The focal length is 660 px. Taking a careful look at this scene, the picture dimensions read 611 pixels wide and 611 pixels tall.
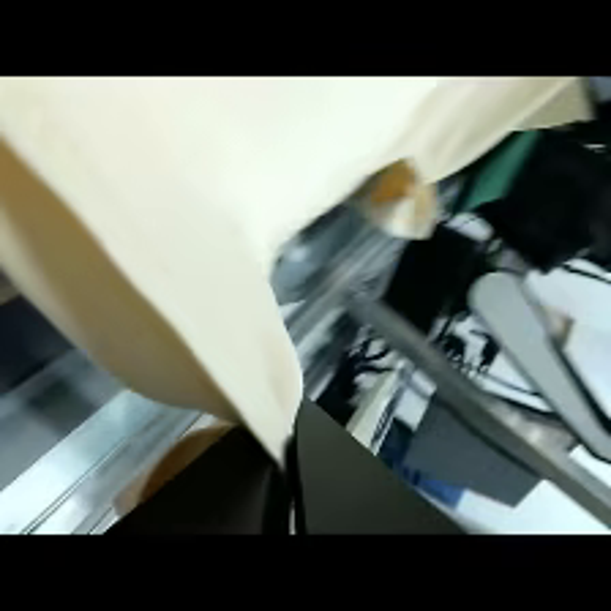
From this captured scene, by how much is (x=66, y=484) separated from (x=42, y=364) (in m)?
0.09

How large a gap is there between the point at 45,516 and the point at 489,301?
52.8cm

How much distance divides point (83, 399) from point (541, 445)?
13.96 inches

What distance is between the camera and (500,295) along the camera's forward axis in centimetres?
70.3

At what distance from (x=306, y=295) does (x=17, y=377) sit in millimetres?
298

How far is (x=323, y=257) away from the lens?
1.652 ft

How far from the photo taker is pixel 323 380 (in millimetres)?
668

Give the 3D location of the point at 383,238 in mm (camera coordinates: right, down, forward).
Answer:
(96, -76, 638)

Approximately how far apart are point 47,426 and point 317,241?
0.25 metres

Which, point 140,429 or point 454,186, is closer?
point 140,429

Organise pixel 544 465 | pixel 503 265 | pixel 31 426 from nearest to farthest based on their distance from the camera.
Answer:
pixel 31 426 < pixel 544 465 < pixel 503 265

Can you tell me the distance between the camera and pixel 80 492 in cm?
34.0

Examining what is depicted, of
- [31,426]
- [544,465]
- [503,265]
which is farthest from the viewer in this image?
[503,265]

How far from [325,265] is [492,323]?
27.6 cm

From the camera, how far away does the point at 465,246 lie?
27.94 inches

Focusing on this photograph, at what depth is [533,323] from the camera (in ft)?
2.30

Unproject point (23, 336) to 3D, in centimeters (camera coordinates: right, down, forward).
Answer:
(-9.6, 0.8, 23.9)

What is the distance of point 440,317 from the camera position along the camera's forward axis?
73.4cm

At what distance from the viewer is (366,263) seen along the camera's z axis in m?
0.62

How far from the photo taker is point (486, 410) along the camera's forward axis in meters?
0.52

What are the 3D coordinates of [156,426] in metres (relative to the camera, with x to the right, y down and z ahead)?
(-0.075, 0.065, 0.386)

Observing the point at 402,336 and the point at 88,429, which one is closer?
the point at 88,429

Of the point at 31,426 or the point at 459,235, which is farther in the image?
the point at 459,235
